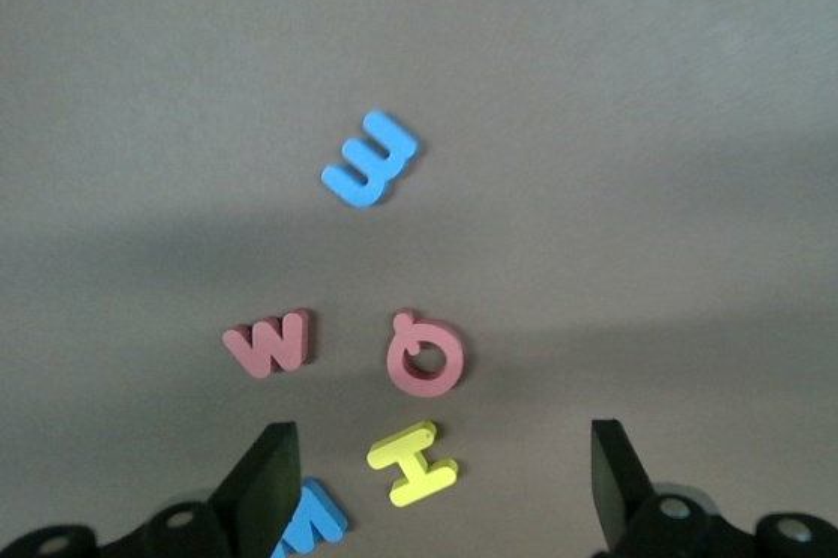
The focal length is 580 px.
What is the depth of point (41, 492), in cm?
26.9
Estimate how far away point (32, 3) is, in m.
0.234
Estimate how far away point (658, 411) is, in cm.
25.2
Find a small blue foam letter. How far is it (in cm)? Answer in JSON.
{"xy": [379, 168], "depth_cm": 23.2}
